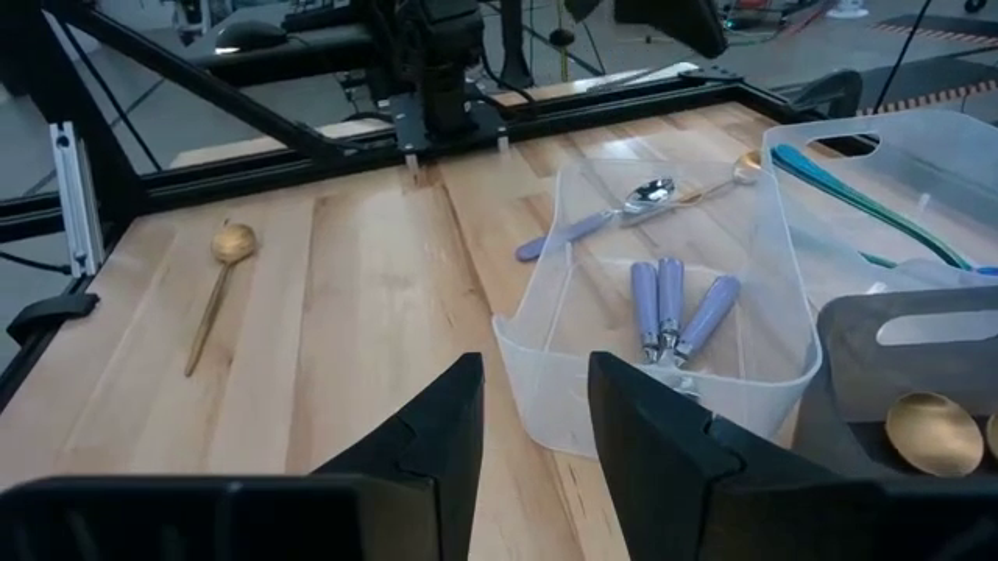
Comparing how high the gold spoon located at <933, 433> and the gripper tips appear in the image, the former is lower.
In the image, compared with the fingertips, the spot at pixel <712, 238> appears higher.
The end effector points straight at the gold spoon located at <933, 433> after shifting 7.8 inches to the right and 3.8 inches down.
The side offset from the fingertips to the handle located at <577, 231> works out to 2.3 inches to the right.
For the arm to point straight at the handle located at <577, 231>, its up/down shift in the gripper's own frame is 2.2 inches down.
